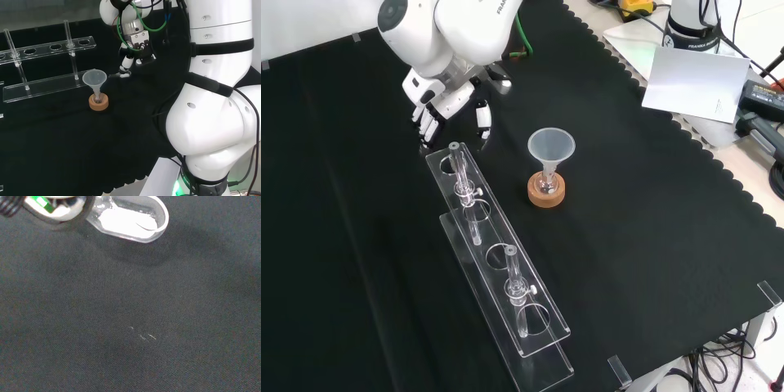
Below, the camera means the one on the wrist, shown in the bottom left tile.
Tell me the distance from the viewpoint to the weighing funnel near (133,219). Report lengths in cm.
around 19.0 cm
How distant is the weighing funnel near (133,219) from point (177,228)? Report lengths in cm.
around 3.8 cm
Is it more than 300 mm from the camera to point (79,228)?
no
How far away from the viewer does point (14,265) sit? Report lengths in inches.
around 7.2 in
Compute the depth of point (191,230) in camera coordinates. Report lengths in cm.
around 20.1 cm
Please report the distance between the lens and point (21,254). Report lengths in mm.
around 186 mm
